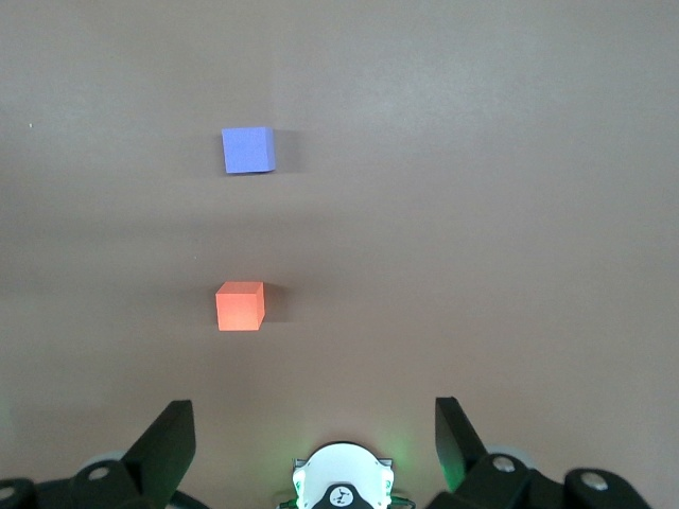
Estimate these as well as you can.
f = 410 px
The distance from the orange block at (241, 306) to the purple block at (249, 151) is 23.4 centimeters.
Seen from the camera, the orange block at (241, 306) lies at a depth of 63.0 centimeters.
Of the purple block at (249, 151) and pixel (534, 239), the one with the larger depth is pixel (534, 239).
Relative to the camera, pixel (594, 318) sits at a depth of 68.9 centimeters.
Pixel (455, 65) lies at roughly 58.8 centimeters from the camera.
